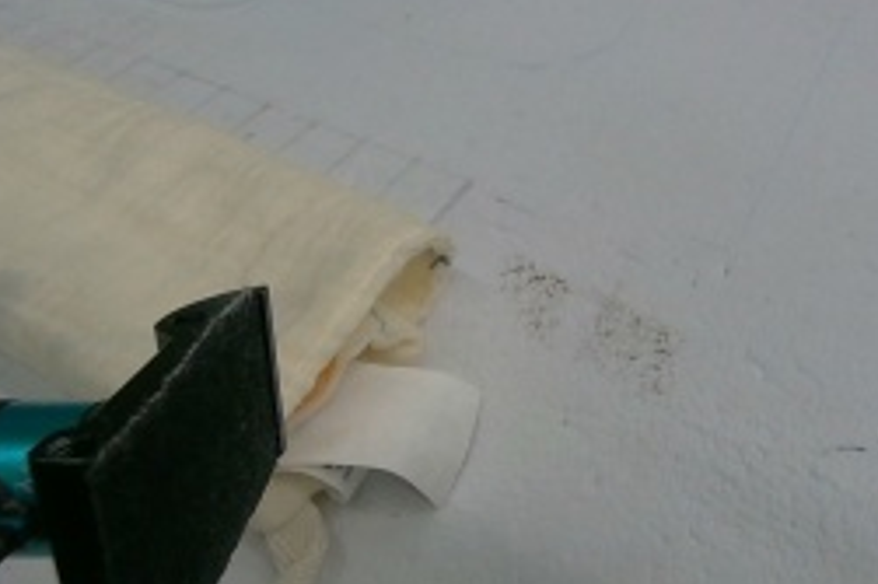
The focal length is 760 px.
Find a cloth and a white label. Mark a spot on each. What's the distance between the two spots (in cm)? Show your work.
Cloth: pixel (26, 194), depth ≈ 18.7 cm
White label: pixel (386, 438), depth ≈ 15.9 cm
Difference across the image ≈ 10.8 cm
Depth difference = 18.7 − 15.9 = 2.8 cm
Total distance = √(difference across the image² + depth difference²) = √(10.8² + 2.8²) = 11.2 cm
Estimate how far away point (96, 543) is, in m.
0.06
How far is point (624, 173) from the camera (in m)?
0.23
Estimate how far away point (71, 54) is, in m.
0.27
